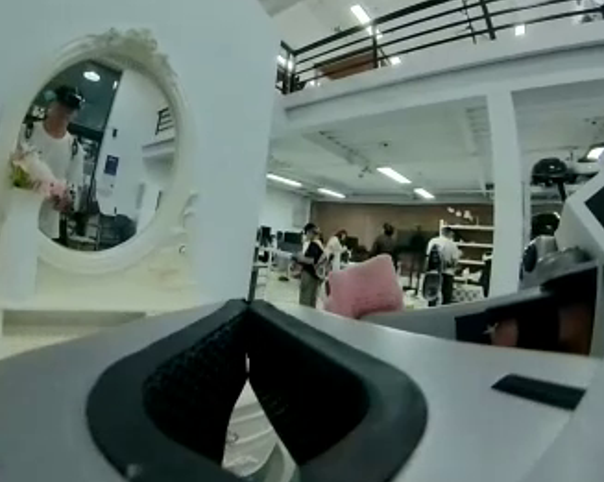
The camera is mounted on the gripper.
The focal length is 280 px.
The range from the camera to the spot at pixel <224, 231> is 97.4 centimeters.
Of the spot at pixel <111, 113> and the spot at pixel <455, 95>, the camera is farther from the spot at pixel <455, 95>.
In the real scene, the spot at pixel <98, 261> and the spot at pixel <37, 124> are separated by 40.6 centimeters, point to point.
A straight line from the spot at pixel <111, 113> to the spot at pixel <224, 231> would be 55.2 centimeters long.
